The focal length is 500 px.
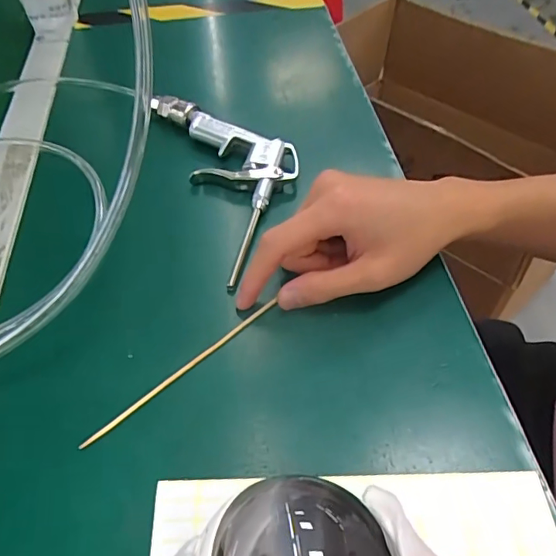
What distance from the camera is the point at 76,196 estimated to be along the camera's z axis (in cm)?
46.5

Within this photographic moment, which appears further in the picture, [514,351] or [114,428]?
[514,351]

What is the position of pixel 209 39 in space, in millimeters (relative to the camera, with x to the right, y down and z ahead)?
(-97, -331, 700)

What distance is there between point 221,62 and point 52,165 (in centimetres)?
40.3

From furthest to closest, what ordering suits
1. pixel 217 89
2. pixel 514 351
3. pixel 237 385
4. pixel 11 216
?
pixel 217 89 → pixel 514 351 → pixel 11 216 → pixel 237 385

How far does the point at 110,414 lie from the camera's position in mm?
295

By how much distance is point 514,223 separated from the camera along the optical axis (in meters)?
0.349

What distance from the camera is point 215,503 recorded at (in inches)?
9.56

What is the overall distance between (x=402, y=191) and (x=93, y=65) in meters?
0.502

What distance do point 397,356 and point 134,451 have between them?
0.529 ft

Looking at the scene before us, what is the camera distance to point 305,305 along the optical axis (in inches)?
12.54

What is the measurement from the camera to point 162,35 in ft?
2.148

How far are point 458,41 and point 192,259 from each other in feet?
3.315

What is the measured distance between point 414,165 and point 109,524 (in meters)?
0.851

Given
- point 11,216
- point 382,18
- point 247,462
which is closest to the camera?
point 247,462

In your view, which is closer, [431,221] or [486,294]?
[431,221]

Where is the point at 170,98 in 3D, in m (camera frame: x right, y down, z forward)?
(-0.097, -0.160, 0.448)

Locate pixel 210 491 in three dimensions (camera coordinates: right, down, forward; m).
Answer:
(-0.034, 0.108, 0.247)

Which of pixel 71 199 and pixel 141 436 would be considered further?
pixel 71 199

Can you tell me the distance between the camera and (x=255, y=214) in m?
0.373

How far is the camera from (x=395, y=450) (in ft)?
0.868

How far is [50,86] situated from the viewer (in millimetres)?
494

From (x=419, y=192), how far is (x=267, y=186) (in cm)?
11.5
